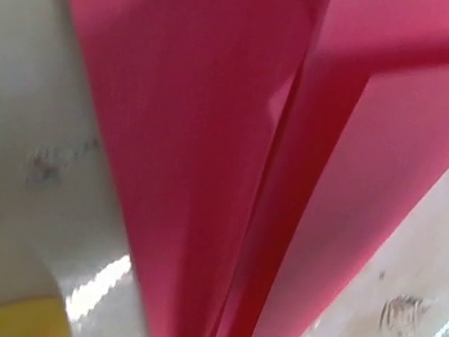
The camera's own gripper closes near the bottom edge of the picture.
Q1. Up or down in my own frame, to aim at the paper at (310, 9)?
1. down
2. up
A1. 2. up

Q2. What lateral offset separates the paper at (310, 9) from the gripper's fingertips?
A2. Right 0.4 centimeters.

